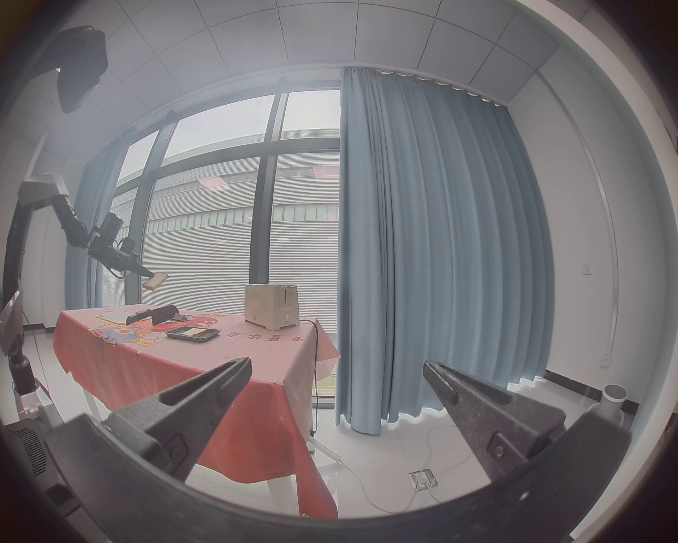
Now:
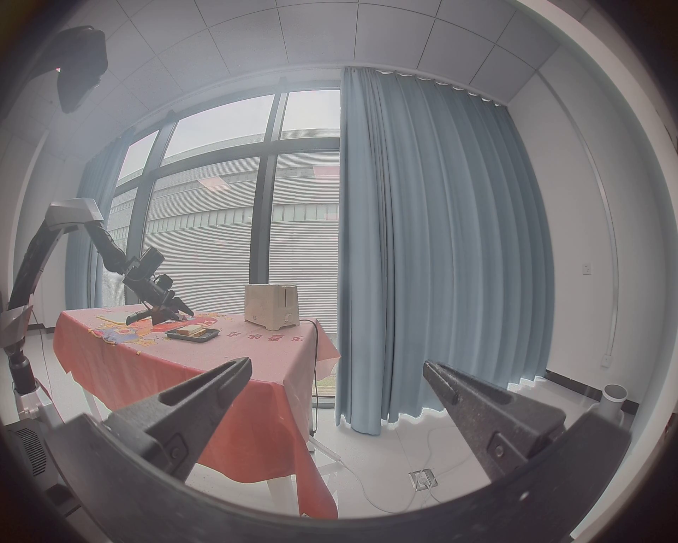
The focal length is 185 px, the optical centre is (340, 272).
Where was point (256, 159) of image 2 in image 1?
[257, 159]
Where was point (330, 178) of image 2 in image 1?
[330, 178]
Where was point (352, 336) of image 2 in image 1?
[352, 336]
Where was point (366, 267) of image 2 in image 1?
[366, 268]
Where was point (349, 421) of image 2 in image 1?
[348, 421]
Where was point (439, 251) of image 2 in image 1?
[439, 252]
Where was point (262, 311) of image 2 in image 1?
[262, 311]
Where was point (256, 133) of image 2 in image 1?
[256, 133]
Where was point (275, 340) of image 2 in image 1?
[275, 341]
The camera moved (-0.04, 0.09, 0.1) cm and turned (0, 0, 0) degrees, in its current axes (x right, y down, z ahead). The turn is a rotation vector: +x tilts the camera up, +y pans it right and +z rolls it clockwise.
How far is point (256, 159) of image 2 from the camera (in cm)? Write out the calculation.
In image 1: (257, 159)
Lens distortion: too large to triangulate
Estimated depth: about 125.6 cm
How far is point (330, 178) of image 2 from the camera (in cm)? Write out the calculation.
In image 1: (330, 178)
Lens distortion: small
Without the rotation = (330, 178) rotated by (0, 0, 0) degrees = (330, 178)
Disparity in x = 330 - 330 = 0 px, too small to triangulate
Estimated depth: about 123.3 cm
